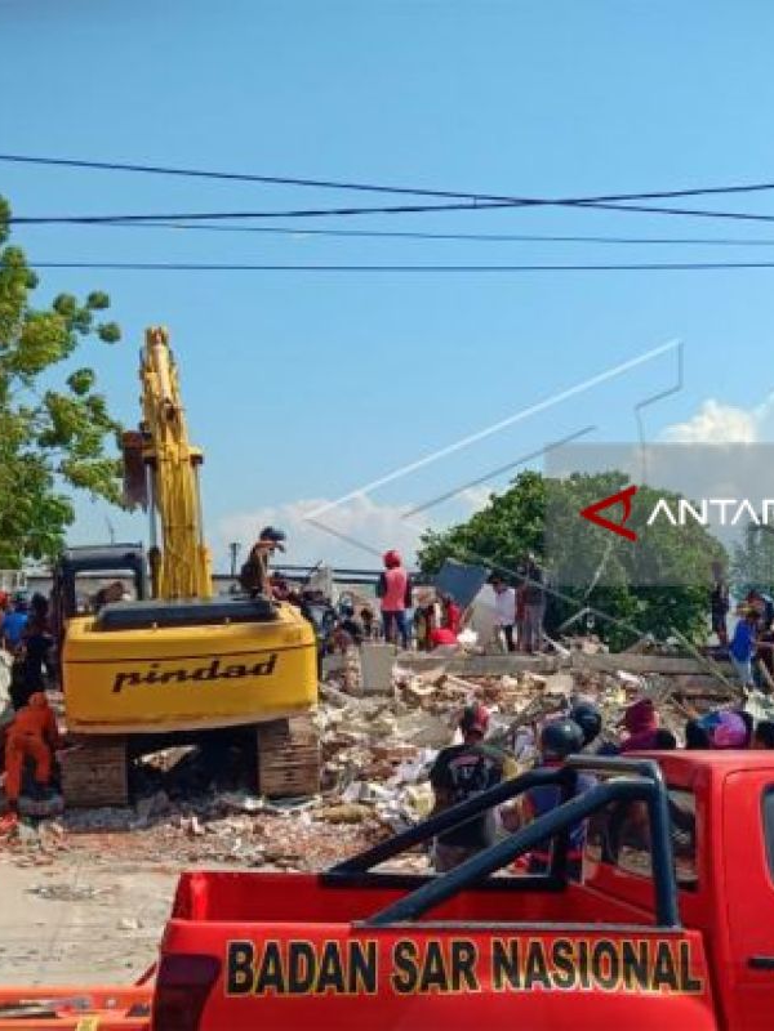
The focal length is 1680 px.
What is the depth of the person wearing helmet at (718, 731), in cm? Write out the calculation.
Opposite edges: (685, 729), (751, 729)
True span ≈ 39.8 cm
Apparent span = 751 − 685 = 66 px
Distance = focal length × true span / apparent span = 1680 × 39.8 / 66 = 1013.1 cm
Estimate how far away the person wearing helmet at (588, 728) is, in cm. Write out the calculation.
Opposite edges: (575, 702), (597, 749)
True span ≈ 31.6 cm
Apparent span = √((597 − 575)² + (749 − 702)²) = 52 px
Distance = focal length × true span / apparent span = 1680 × 31.6 / 52 = 1020.9 cm
